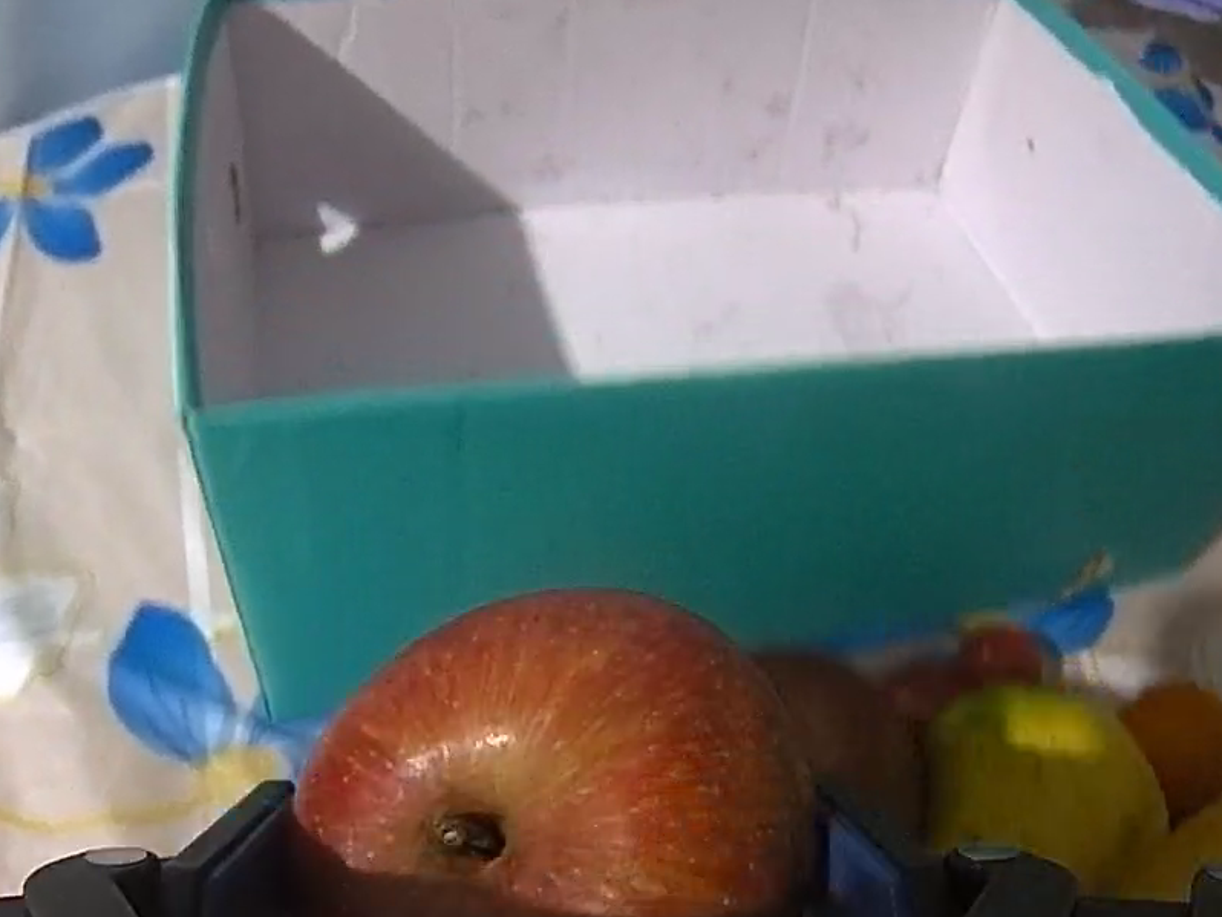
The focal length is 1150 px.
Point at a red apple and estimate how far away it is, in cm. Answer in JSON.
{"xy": [555, 861], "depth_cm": 11.2}
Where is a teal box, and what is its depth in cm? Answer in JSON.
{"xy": [801, 294], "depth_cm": 39.7}
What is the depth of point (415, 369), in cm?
36.2
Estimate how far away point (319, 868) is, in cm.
12.1
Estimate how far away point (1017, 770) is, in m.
0.221
